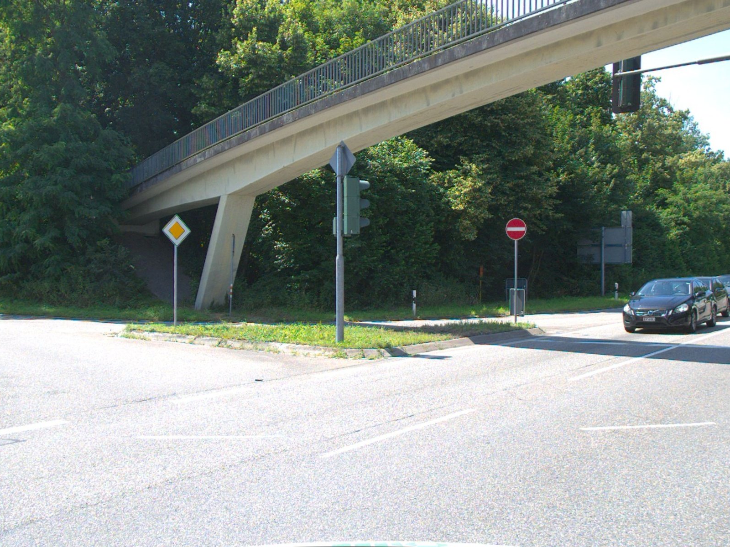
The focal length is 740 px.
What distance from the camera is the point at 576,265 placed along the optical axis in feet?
153

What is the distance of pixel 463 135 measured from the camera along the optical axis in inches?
1439

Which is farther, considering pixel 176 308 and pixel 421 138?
pixel 421 138

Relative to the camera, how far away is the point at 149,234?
3755cm

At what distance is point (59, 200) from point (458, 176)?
17461 mm

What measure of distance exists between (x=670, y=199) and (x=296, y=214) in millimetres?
43509

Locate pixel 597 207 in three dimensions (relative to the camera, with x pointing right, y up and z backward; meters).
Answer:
(13.49, 3.66, -42.92)

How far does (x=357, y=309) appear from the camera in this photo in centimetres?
2957

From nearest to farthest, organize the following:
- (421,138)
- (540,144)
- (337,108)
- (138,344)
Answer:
1. (138,344)
2. (337,108)
3. (421,138)
4. (540,144)

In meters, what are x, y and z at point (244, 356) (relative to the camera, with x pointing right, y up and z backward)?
(-2.40, -1.57, -14.61)

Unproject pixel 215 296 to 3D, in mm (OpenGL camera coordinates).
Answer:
(-5952, -886, -29235)

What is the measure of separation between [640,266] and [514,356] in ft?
142

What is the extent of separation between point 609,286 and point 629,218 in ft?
29.1

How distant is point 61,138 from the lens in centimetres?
3016

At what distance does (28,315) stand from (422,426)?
23.9 meters

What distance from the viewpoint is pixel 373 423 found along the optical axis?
312 inches

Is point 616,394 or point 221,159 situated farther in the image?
point 221,159

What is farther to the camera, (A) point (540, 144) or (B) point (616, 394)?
(A) point (540, 144)

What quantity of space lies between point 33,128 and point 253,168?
10.8 metres

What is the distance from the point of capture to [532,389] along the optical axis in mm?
10250

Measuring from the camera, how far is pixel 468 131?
1436 inches

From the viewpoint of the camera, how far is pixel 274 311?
27818 millimetres

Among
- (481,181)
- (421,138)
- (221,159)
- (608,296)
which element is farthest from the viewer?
(608,296)
